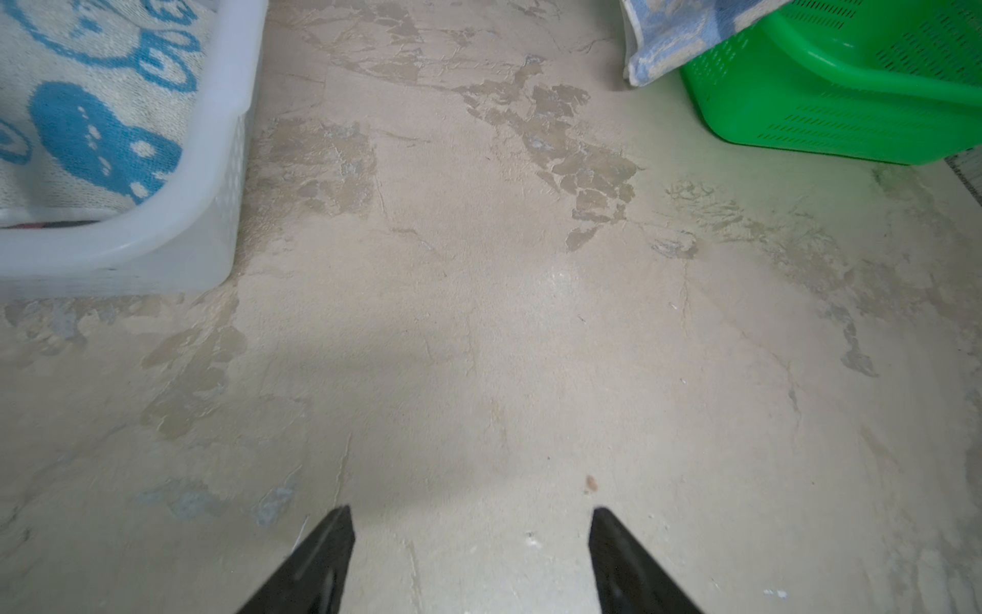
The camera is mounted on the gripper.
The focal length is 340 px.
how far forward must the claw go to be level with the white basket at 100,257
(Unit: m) 0.032 m.
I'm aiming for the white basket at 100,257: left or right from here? Left.
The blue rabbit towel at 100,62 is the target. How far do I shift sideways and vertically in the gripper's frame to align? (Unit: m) Left 0.164 m / up 0.107 m.
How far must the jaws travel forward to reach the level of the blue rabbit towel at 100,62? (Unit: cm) 12.2 cm.
